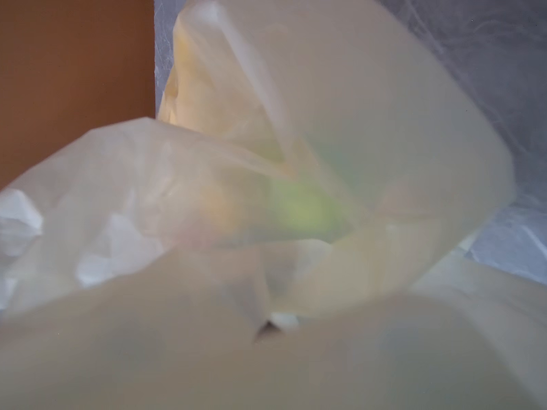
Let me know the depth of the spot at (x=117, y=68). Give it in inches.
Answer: 14.4 inches
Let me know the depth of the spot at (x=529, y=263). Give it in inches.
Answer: 5.0 inches
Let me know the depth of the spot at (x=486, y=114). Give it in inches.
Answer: 4.9 inches
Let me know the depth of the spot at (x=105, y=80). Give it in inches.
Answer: 14.2 inches
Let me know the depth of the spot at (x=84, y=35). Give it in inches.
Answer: 12.7 inches
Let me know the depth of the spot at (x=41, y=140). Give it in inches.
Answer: 13.3 inches
